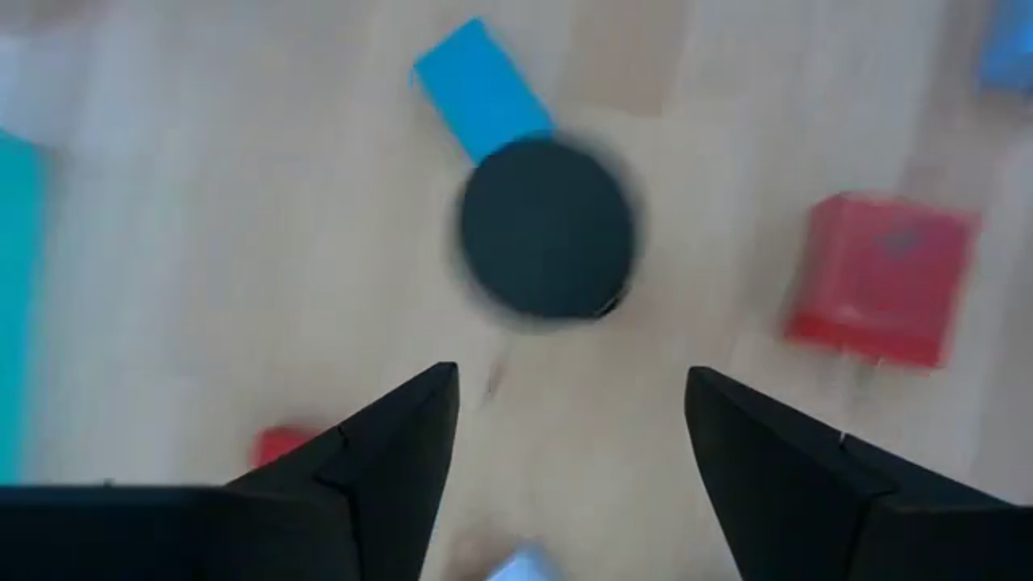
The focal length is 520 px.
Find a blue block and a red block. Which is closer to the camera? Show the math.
Blue block: at (481, 89), depth ~ 21.6 cm
Red block: at (880, 278), depth ~ 18.0 cm
Comparison: 18.0 < 21.6
Closer to the camera: red block
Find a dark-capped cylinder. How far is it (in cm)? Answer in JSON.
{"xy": [546, 226], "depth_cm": 12.6}
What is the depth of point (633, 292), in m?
0.219
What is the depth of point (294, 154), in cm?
24.5
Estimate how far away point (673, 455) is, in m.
0.214
